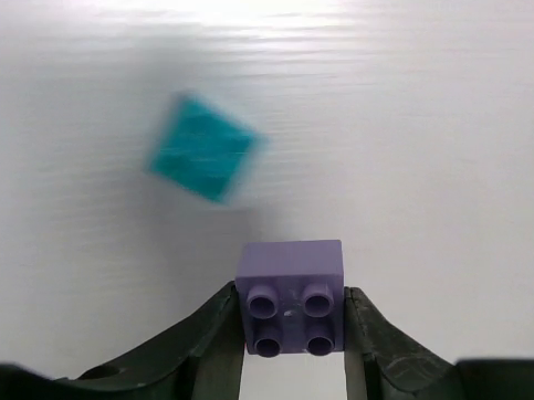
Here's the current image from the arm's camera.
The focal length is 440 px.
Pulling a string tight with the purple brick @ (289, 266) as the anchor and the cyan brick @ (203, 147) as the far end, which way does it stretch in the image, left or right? left
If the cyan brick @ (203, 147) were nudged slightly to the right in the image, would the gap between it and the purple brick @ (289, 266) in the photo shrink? yes
